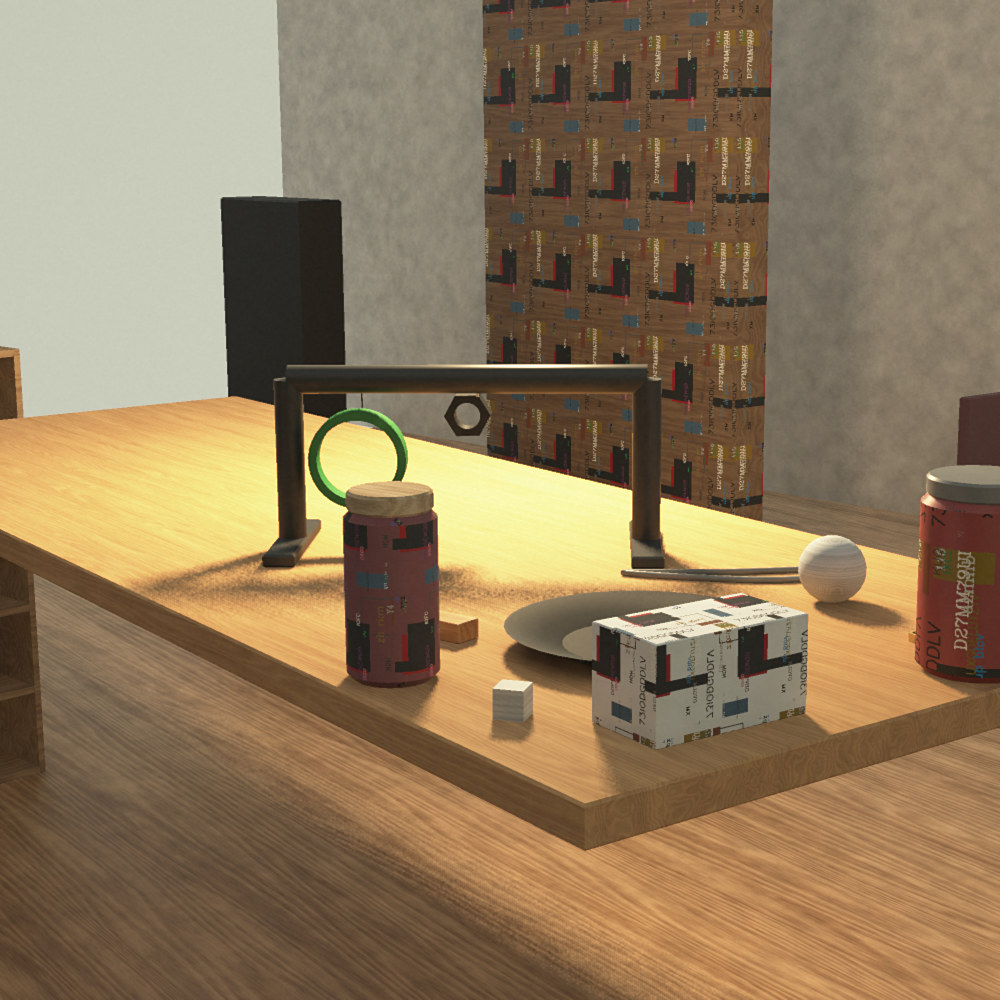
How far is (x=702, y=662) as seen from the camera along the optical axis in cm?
117.2

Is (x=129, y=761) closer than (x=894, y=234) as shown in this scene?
Yes

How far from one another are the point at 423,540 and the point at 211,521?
63.2cm

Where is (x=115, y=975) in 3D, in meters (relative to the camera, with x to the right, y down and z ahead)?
(-0.488, 0.603, 2.290)

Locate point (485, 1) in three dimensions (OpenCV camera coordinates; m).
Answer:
(-0.032, -1.098, 3.975)

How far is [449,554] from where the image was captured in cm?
170.8

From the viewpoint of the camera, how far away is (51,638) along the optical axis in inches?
150.77

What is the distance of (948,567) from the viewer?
128.5cm

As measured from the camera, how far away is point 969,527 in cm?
127.1

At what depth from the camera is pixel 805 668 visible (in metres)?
1.225

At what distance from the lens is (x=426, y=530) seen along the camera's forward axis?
128.1 centimetres

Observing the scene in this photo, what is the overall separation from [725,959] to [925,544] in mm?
1159

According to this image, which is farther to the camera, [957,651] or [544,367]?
[544,367]

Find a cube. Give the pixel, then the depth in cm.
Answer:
[512,700], 121.9 cm

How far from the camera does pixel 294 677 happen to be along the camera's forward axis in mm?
1349

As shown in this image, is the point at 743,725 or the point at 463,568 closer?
the point at 743,725

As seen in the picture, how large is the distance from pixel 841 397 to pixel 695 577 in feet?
11.828

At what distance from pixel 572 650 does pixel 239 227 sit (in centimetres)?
275.7

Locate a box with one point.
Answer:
(698, 669)
